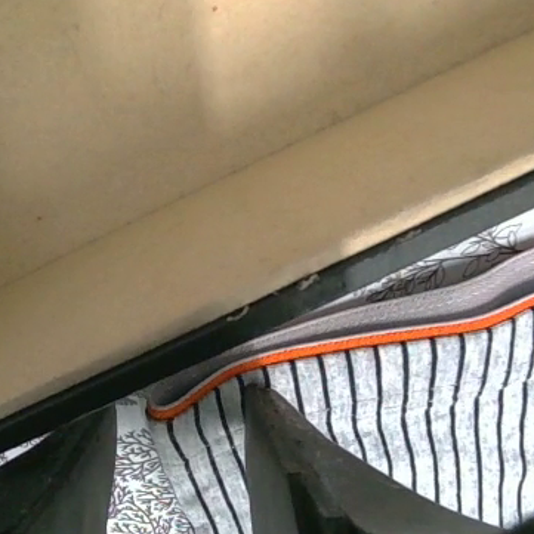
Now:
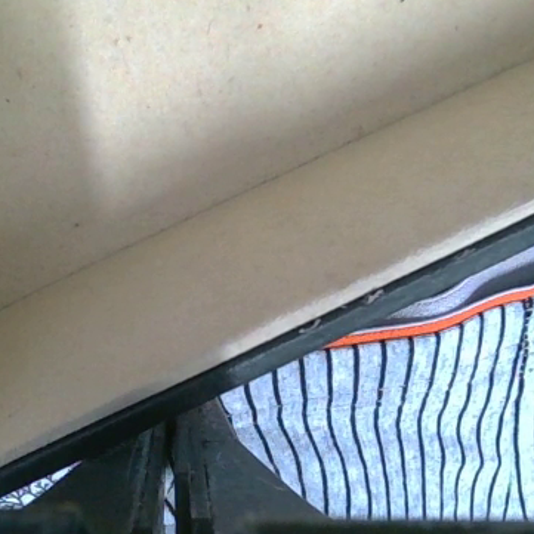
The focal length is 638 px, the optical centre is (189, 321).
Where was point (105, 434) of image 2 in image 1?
[30, 424]
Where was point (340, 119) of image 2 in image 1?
[311, 103]
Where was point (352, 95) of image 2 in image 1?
[322, 78]
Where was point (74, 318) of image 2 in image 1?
[26, 310]
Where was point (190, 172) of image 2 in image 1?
[152, 163]
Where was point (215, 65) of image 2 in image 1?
[170, 51]
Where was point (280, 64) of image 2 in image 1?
[240, 48]
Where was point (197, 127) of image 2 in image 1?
[156, 116]
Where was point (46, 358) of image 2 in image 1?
out of view
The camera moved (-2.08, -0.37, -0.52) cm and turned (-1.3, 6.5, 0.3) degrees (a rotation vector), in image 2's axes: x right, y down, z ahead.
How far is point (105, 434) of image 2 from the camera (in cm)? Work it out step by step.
Match in image 1: (30, 424)
Lens distortion: small
Corrected for the turn = (30, 424) rotated by (1.3, -6.5, -0.3) degrees = (-48, 414)
Parallax in x = -48 − 105 = -153 px
Pixels from centre = -48 − 189 = -237 px
Depth = (focal length × move right − pixels from centre × move ahead) ÷ parallax = (638 × (-2.08) − (-237) × (-0.52)) ÷ (-153) = (-1327.04 − 123.24) ÷ (-153) = -1450.28 ÷ (-153) = 9.5 cm
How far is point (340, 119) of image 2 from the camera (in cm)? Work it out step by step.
Match in image 1: (311, 103)
Lens distortion: small
Corrected for the turn = (311, 103) rotated by (1.3, -6.5, -0.3) degrees = (237, 90)
Parallax in x = 237 − 340 = -103 px
Pixels from centre = 237 − 189 = 48 px
Depth = (focal length × move right − pixels from centre × move ahead) ÷ parallax = (638 × (-2.08) − 48 × (-0.52)) ÷ (-103) = (-1327.04 − (-24.96)) ÷ (-103) = -1302.08 ÷ (-103) = 12.6 cm
